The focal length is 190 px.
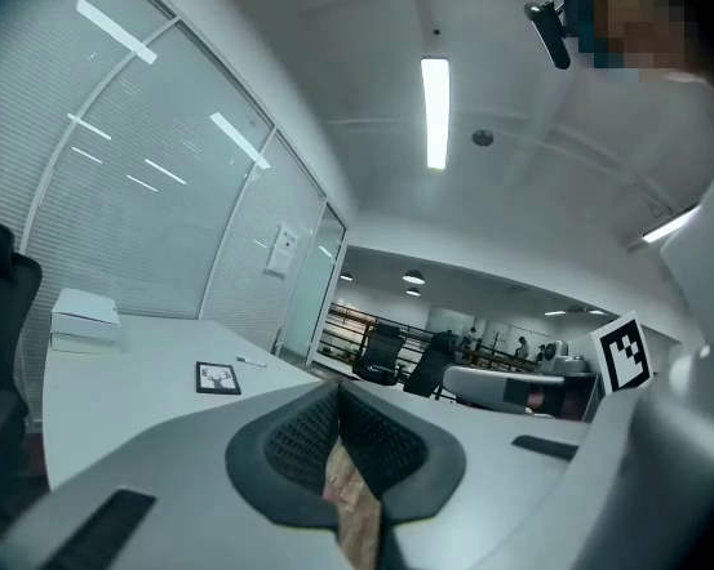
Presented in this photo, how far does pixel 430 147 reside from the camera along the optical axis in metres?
1.81

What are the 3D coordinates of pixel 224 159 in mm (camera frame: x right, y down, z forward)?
(-897, -885, 1037)

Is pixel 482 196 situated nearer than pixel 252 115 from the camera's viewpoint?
No

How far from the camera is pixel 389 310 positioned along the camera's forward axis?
4.93m

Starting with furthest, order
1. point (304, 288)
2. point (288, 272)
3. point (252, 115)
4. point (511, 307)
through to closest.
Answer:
point (511, 307) → point (304, 288) → point (288, 272) → point (252, 115)

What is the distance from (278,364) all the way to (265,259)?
1099mm

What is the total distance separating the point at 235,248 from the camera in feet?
4.46

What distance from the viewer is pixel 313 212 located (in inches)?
89.80

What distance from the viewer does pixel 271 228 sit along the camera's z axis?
1702 millimetres

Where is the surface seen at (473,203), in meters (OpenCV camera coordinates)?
(2.075, -1.445, 3.112)

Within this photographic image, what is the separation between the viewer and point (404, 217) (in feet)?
11.12

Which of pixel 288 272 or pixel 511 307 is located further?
pixel 511 307

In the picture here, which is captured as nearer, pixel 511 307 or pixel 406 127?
pixel 406 127

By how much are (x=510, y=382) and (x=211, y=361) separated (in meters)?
0.99

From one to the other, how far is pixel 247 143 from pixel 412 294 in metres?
4.47

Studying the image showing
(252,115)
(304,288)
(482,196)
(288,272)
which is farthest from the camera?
(482,196)

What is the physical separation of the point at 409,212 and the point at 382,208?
504 mm

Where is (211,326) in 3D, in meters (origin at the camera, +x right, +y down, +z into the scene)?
(-0.992, 0.289, 1.111)

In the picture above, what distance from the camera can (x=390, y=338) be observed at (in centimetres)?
286.8

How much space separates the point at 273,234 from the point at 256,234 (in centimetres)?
21.8

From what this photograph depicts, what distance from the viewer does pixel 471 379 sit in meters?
0.14

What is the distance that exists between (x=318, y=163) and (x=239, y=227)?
1321 mm

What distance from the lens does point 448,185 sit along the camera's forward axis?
328.6 cm
